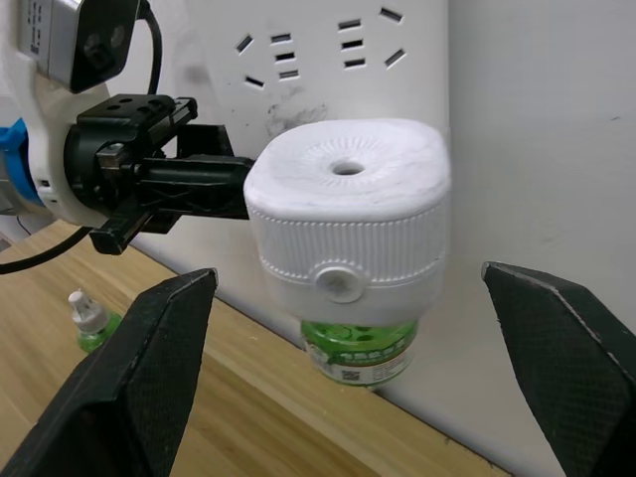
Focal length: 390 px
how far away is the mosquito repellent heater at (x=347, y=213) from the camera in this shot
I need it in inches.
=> Approx. 3.4 inches.
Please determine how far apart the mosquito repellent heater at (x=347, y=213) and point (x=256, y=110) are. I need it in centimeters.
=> Approx. 7.9 centimeters.
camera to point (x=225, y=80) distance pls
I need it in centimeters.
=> Approx. 14.4 centimeters.
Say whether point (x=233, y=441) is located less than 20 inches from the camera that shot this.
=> Yes.
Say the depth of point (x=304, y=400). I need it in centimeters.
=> Approx. 33.4 centimeters.
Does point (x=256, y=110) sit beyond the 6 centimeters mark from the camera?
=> Yes.
